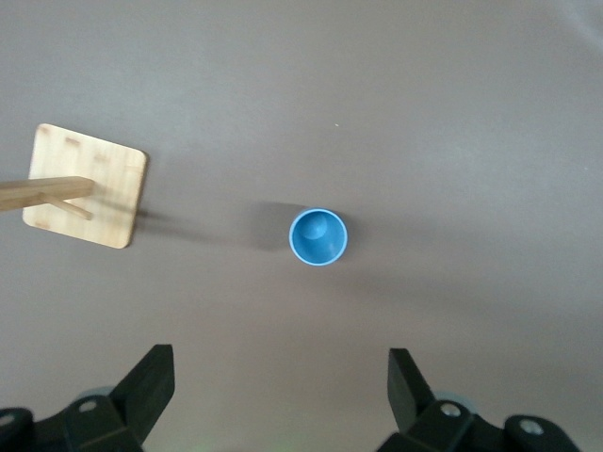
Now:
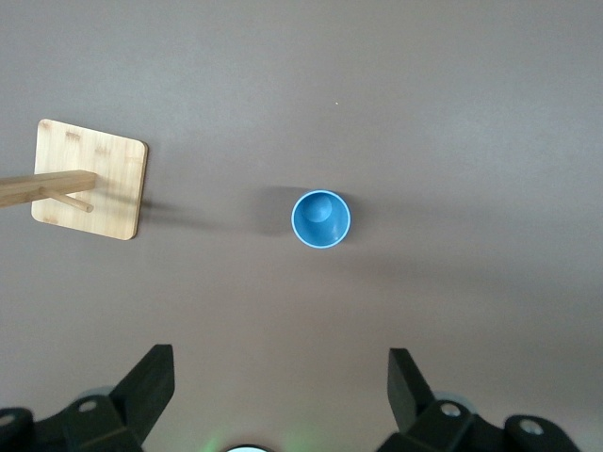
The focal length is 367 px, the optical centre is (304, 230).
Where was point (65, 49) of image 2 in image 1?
[71, 56]
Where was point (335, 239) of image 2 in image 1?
[331, 257]
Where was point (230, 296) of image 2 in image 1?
[221, 309]
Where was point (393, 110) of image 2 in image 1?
[390, 135]
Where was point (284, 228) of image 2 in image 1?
[280, 244]
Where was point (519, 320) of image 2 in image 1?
[503, 342]
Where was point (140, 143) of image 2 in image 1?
[141, 153]
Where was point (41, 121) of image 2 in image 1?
[41, 125]
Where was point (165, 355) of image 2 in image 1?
on the gripper
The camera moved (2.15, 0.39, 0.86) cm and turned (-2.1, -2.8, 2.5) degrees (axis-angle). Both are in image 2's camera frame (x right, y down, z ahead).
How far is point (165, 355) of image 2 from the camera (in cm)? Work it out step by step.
Same point in image 1: it moves with the camera, so can't triangulate
Depth by eye ≈ 14.4 cm
